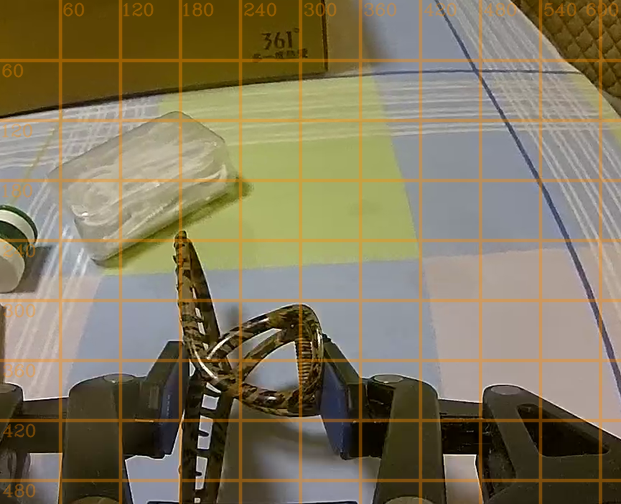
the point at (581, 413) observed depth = 0.18 m
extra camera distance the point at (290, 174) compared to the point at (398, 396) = 0.19 m
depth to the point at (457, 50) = 0.38 m
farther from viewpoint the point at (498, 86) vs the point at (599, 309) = The point at (498, 86)
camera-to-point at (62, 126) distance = 0.34 m
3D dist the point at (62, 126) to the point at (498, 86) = 0.31 m
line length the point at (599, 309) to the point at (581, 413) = 0.05 m
